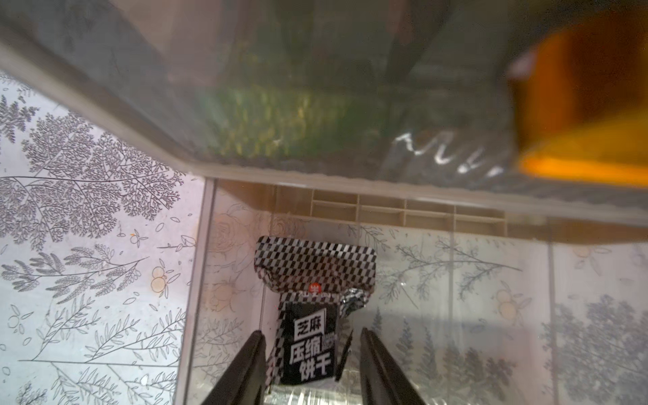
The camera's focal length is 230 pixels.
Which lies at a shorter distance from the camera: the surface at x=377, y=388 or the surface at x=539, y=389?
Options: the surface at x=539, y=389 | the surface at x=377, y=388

the surface at x=377, y=388

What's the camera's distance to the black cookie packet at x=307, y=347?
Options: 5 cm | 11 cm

11 cm

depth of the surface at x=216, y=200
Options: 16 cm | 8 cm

16 cm

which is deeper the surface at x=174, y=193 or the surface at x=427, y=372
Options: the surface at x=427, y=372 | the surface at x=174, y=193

the surface at x=174, y=193

